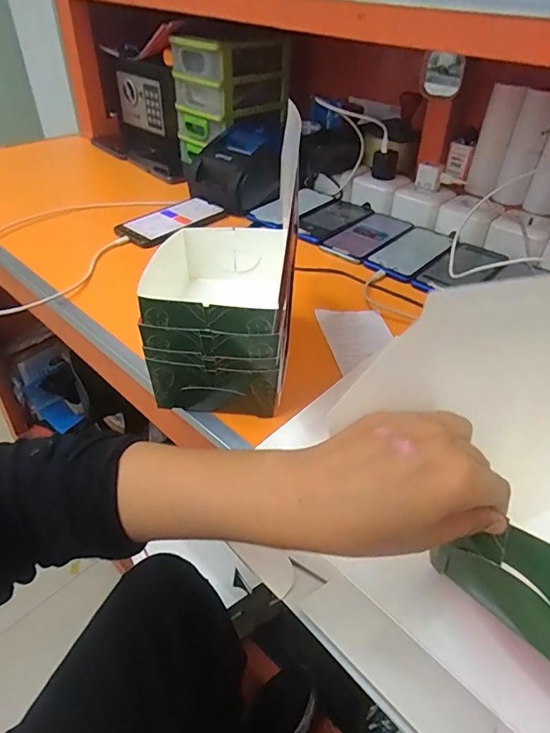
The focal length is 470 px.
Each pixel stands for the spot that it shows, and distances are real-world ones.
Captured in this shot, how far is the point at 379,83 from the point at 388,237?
432 mm

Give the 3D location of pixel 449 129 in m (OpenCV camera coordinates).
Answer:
(0.286, -0.388, 0.769)

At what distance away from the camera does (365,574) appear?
0.31 metres

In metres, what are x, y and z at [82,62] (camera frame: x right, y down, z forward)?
(-0.434, -0.684, 1.056)

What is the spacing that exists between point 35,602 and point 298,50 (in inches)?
53.06

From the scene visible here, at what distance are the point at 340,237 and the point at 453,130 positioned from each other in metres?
0.27

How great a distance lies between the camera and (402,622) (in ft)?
0.94

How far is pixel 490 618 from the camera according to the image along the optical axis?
28.3 centimetres

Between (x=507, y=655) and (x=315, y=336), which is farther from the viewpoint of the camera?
(x=315, y=336)

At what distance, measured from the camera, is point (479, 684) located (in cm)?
26.4

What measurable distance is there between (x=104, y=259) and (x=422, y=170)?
516 millimetres

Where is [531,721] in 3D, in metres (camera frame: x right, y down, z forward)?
(0.135, 0.187, 0.247)

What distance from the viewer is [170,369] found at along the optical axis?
15.84 inches

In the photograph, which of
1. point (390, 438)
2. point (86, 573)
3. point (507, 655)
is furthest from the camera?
point (86, 573)

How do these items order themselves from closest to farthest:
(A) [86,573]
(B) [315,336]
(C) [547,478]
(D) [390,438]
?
(D) [390,438] → (C) [547,478] → (B) [315,336] → (A) [86,573]

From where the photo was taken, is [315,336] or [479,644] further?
[315,336]

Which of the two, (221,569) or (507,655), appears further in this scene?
(221,569)

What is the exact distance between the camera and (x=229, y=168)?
79.1 centimetres

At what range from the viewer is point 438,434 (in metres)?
0.23

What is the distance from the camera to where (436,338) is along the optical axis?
26.3 cm

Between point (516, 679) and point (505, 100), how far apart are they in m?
0.75

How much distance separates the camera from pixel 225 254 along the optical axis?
1.723 feet

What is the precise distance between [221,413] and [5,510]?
0.20 metres
